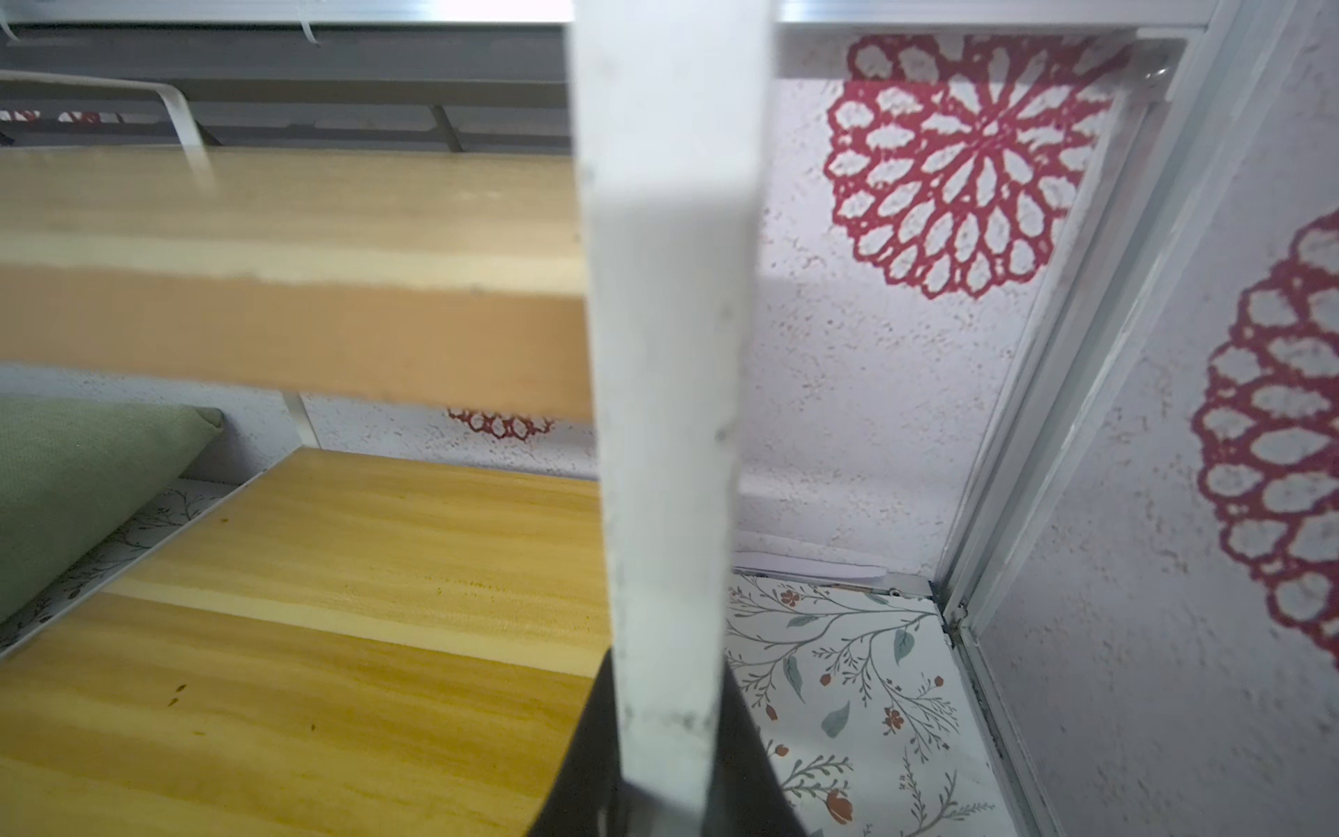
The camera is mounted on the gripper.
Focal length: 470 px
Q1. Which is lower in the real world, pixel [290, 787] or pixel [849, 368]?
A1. It's pixel [290, 787].

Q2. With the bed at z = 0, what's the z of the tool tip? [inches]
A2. I'd estimate 10.1 inches.

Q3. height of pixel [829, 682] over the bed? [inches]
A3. It's 0.0 inches up.

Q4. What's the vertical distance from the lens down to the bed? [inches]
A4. It's 13.8 inches up.

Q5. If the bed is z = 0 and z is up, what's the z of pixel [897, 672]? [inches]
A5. It's 0.0 inches up.

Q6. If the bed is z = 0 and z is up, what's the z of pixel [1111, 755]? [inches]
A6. It's 1.1 inches up.

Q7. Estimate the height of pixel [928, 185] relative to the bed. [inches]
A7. Its height is 12.2 inches.

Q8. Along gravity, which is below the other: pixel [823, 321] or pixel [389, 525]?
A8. Pixel [389, 525] is lower.

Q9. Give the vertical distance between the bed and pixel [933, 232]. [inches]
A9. Its height is 11.1 inches.

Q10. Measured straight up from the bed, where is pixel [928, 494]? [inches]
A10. It's 2.6 inches up.

